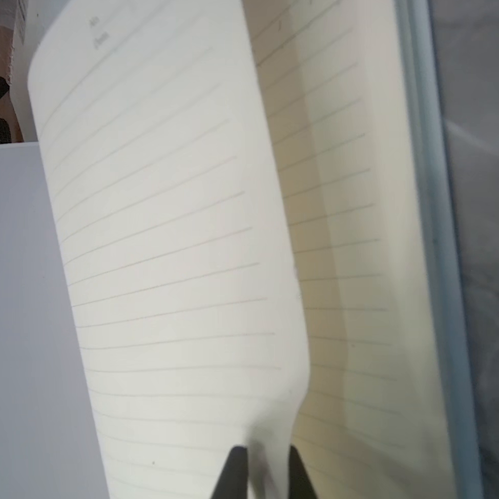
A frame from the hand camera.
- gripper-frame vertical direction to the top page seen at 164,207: Up
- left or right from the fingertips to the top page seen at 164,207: Left
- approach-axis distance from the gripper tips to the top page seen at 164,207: 1.6 inches
